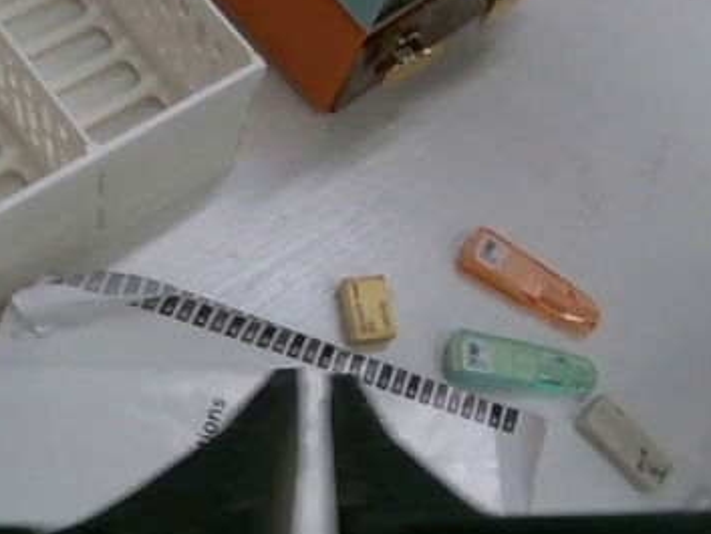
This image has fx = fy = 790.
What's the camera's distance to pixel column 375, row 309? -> Approximately 15.5in
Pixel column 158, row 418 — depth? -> Approximately 13.1in
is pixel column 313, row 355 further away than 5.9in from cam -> Yes
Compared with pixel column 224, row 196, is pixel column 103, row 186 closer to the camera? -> Yes
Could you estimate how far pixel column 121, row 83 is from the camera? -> Approximately 15.9in
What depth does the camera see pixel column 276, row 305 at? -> Approximately 15.4in
